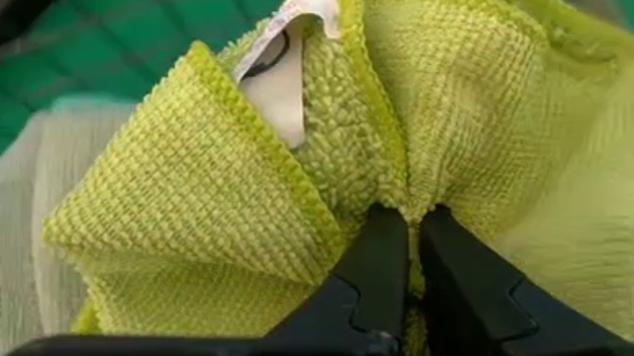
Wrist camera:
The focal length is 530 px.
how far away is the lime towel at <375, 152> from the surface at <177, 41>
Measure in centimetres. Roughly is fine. approximately 20 centimeters
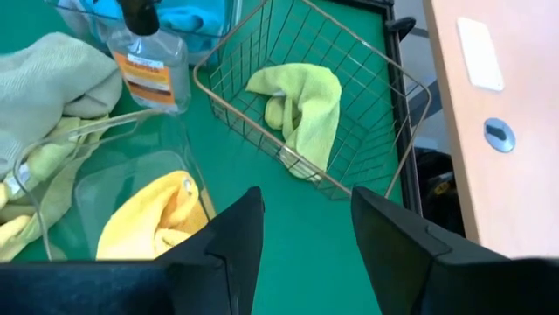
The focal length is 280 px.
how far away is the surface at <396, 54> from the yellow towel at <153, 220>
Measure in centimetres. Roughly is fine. approximately 56 centimeters
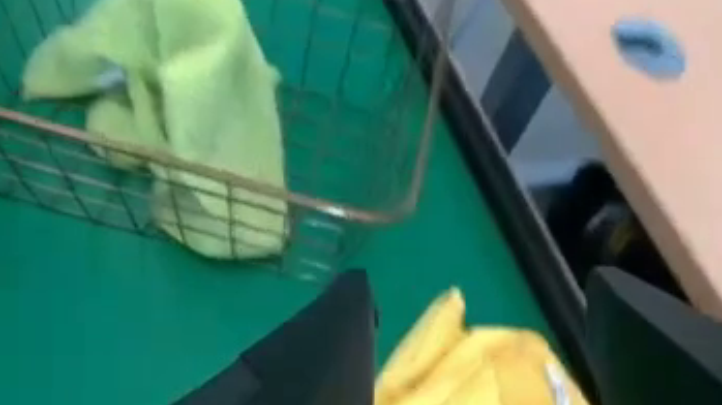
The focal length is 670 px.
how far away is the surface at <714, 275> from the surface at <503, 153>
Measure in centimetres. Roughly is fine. approximately 18 centimeters
